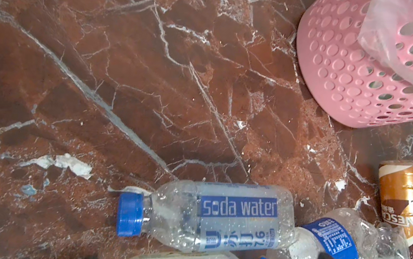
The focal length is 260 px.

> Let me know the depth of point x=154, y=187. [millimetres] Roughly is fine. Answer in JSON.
{"value_mm": 257}
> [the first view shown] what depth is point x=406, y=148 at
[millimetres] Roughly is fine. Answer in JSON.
{"value_mm": 450}
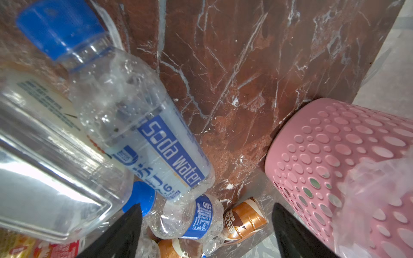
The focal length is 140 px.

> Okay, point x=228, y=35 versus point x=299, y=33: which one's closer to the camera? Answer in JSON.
{"value": "point x=228, y=35"}
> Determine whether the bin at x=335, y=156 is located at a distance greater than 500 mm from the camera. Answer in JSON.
{"value": false}
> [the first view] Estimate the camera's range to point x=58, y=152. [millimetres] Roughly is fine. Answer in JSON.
{"value_mm": 228}
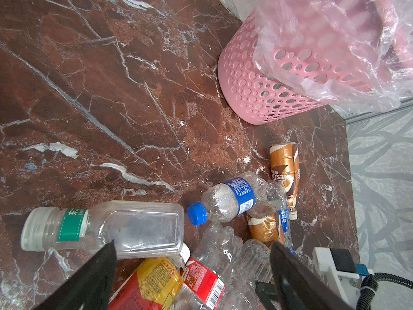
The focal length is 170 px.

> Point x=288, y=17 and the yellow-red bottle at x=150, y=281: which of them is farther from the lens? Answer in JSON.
{"value": "point x=288, y=17"}
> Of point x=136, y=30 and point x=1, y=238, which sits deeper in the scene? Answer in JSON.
{"value": "point x=136, y=30"}
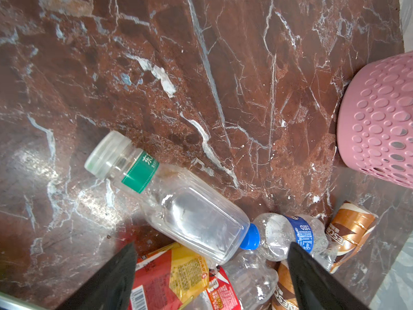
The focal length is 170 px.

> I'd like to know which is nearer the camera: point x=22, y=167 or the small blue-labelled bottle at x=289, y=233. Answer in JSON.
{"value": "point x=22, y=167"}
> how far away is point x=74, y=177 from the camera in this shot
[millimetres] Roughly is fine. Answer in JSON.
{"value_mm": 169}
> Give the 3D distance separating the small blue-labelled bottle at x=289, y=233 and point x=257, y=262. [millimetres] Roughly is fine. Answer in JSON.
{"value_mm": 59}
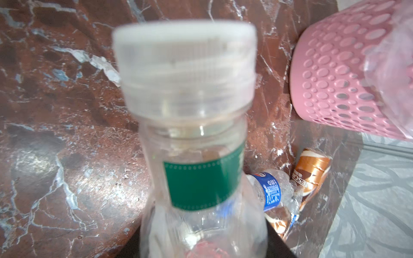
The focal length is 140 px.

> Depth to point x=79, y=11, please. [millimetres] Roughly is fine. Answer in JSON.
{"value_mm": 129}
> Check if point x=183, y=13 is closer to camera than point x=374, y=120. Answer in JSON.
{"value": true}
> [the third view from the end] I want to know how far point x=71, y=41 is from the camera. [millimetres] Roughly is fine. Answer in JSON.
{"value_mm": 237}
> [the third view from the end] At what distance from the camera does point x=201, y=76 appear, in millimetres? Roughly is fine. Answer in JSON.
{"value_mm": 369}
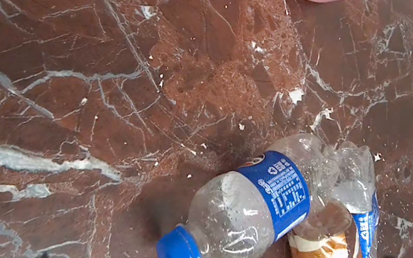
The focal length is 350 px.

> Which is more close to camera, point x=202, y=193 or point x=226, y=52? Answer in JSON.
{"value": "point x=202, y=193"}
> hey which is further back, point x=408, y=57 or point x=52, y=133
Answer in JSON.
{"value": "point x=408, y=57"}
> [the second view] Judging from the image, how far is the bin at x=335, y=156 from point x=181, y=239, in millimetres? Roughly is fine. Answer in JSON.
{"value_mm": 244}
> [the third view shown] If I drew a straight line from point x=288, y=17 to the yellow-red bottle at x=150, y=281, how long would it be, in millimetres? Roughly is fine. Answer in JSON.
{"value_mm": 343}
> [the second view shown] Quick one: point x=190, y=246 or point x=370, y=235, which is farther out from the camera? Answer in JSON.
{"value": "point x=190, y=246"}
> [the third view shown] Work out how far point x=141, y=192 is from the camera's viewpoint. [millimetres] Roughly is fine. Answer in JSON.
{"value_mm": 256}
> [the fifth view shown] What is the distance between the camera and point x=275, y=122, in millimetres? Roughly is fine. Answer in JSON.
{"value_mm": 299}
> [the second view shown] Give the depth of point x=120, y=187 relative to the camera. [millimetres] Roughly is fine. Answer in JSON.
{"value_mm": 100}
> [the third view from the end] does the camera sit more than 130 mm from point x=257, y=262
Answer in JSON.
{"value": true}
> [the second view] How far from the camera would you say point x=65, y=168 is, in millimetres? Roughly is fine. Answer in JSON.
{"value_mm": 77}
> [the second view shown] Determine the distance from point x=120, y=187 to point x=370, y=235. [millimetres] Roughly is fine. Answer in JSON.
{"value_mm": 242}
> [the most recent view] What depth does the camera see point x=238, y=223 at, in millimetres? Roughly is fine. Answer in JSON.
{"value_mm": 244}
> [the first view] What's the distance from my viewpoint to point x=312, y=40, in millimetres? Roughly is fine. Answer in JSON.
{"value_mm": 341}
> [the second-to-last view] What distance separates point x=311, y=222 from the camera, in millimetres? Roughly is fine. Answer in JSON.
{"value_mm": 484}
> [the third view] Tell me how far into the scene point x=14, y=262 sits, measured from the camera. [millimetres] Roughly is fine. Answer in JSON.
{"value_mm": 168}
